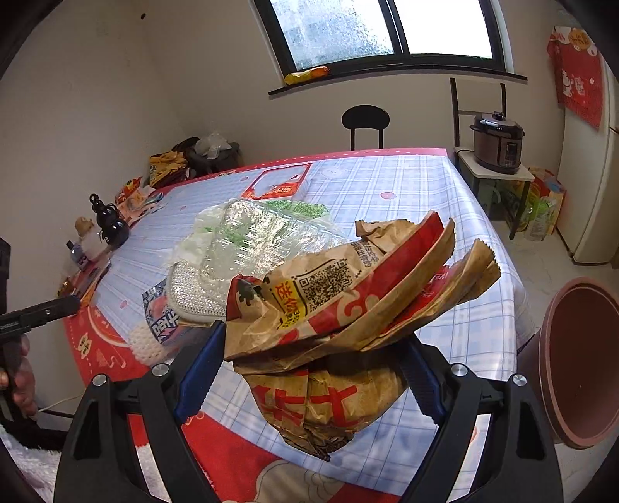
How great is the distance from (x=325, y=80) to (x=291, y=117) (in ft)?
1.044

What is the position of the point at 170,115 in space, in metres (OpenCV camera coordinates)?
(-1.018, -1.051, 1.316)

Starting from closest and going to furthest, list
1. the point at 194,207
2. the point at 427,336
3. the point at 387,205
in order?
the point at 427,336
the point at 387,205
the point at 194,207

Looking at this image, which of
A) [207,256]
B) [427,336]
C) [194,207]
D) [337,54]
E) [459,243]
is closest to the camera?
[427,336]

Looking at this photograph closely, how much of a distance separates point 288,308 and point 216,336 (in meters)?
0.036

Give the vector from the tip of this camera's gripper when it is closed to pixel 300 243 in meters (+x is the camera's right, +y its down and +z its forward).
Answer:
(-0.008, -0.050, 0.096)

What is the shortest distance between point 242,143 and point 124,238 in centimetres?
106.7

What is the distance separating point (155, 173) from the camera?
1161 millimetres

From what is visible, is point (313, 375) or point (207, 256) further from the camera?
point (207, 256)

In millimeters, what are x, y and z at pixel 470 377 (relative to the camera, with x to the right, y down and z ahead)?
(58, 42, 62)

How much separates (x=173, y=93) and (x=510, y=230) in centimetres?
247.1

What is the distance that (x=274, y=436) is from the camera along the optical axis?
0.182 m

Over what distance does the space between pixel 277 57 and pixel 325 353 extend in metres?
1.599

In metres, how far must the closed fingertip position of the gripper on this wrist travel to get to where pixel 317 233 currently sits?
0.123

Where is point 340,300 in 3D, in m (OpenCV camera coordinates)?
(0.011, 0.014, 0.078)

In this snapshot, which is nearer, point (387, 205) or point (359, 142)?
point (387, 205)

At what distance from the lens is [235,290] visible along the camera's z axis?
104 millimetres

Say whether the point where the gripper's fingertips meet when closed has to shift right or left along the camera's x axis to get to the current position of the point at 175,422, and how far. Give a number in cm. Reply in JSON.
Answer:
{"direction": "left", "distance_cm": 4.1}

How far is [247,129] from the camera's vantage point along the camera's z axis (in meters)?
1.371

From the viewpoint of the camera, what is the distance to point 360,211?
1.277 feet

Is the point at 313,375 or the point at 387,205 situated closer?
the point at 313,375

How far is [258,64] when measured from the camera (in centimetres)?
104.9

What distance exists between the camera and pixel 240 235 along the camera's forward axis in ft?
0.740

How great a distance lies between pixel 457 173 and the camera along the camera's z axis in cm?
38.1

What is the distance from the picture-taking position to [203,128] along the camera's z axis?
1.411m

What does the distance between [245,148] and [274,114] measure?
0.330 metres

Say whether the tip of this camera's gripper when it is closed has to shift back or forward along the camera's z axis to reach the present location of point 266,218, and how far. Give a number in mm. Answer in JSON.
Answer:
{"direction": "forward", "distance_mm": 104}
